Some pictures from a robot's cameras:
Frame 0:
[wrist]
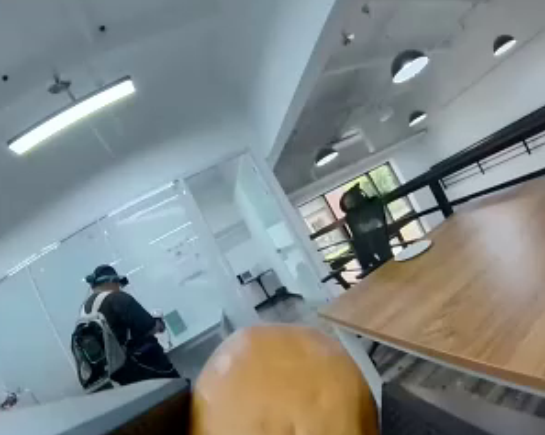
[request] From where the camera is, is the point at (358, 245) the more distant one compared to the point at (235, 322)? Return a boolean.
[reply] false
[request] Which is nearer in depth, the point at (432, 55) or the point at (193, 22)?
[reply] the point at (193, 22)
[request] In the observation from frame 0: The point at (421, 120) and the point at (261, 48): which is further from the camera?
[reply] the point at (421, 120)
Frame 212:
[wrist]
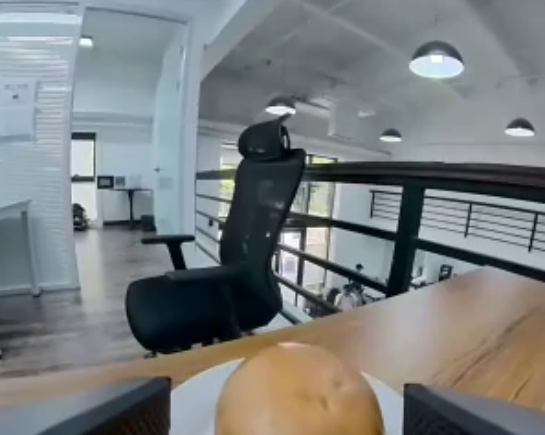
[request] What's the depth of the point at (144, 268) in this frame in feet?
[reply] around 8.8 ft
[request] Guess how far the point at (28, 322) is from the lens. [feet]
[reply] around 4.6 ft
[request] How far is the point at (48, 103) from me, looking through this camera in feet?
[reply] around 5.8 ft
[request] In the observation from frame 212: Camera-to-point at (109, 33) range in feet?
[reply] around 7.8 ft
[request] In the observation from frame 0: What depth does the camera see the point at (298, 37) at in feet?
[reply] around 6.3 ft
